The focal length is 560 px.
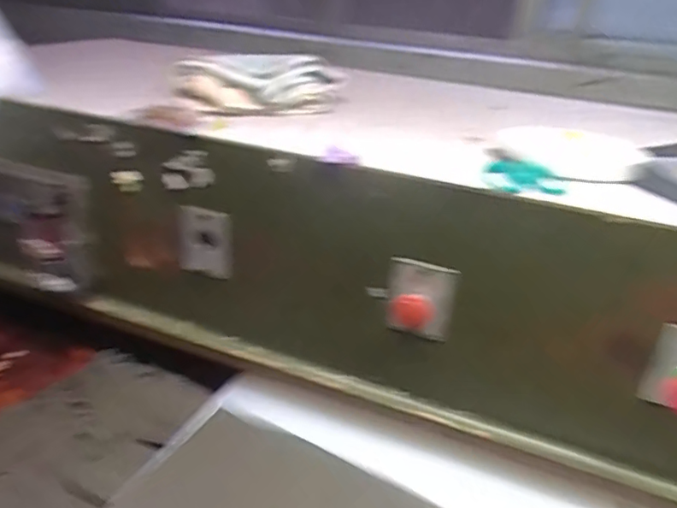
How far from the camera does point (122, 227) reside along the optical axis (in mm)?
769

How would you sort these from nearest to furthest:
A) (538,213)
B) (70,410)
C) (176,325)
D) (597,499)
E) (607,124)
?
(538,213), (597,499), (70,410), (176,325), (607,124)

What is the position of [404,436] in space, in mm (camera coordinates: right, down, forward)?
(76, 210, 640)

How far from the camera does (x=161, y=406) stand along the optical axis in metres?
0.732

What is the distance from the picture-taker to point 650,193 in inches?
22.45

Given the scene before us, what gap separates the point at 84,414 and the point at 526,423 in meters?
0.547

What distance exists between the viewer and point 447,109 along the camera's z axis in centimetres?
89.7

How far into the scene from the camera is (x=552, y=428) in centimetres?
65.9

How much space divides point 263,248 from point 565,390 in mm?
396

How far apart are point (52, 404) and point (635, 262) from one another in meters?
0.698

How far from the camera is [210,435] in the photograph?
2.166 feet

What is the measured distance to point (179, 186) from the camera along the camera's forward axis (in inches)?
27.25

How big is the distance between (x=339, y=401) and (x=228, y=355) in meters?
0.169

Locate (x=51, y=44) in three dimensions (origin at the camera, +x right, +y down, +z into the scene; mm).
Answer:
(-511, -372, 989)

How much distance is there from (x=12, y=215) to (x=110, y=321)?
206 mm

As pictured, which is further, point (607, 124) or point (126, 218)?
point (607, 124)

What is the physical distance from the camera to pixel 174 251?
0.762 meters

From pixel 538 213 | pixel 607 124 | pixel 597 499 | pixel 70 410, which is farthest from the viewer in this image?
pixel 607 124

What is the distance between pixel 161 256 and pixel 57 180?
17.9 cm

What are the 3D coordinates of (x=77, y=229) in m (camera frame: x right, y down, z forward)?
(-0.377, -0.035, 0.801)

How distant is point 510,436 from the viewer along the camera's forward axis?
2.076 feet

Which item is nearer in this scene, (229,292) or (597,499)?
(597,499)

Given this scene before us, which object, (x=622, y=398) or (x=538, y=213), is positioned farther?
(x=622, y=398)
